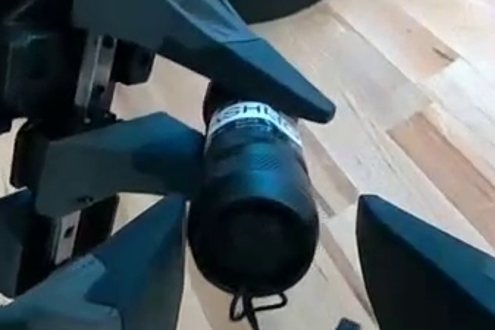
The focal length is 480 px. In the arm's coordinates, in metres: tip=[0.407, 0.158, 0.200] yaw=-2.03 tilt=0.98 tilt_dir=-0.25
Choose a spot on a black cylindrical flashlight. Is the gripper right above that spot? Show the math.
Black cylindrical flashlight: at (253, 185)
Going straight down, the gripper lands at: (283, 217)
Gap right in the picture ≈ -0.002 m
Gap up in the picture ≈ 0.000 m
Picture right, in the arm's axes = (cos(yaw), sin(yaw)) = (cos(-2.03), sin(-2.03)) = (-0.443, -0.896)
Picture up, in the arm's axes = (-sin(yaw), cos(yaw)) = (0.896, -0.443)
Move = gap right * picture right + gap up * picture up = -0.002 * (-0.443, -0.896) + 0.000 * (0.896, -0.443) = (0.001, 0.002) m
Goal = tip + move = (0.407, 0.158) + (0.001, 0.002) = (0.408, 0.160) m
Distance to move = sqrt(0.001^2 + 0.002^2) = 0.002 m
Lined up (within 0.02 m)? 0.002 < 0.02, so yes
